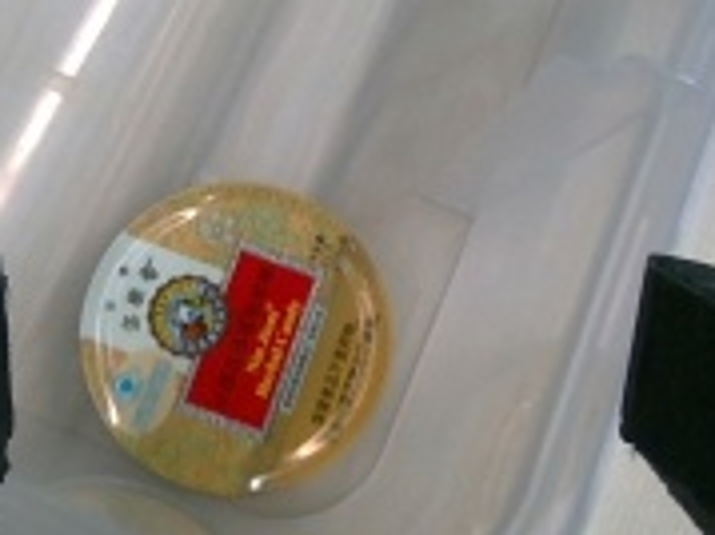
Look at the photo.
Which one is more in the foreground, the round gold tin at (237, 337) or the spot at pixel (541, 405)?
the round gold tin at (237, 337)
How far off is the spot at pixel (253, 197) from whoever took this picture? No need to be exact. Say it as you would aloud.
one hundred ninety-five millimetres
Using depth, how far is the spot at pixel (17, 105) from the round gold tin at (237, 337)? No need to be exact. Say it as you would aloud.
eighty-nine millimetres
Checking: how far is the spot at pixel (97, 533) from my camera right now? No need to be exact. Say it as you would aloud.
two hundred five millimetres
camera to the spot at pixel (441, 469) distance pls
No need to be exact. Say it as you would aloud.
two hundred twenty-two millimetres
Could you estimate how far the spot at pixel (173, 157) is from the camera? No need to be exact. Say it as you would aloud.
two hundred twenty-three millimetres
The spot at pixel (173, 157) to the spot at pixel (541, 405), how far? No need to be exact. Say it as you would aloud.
one hundred fourteen millimetres
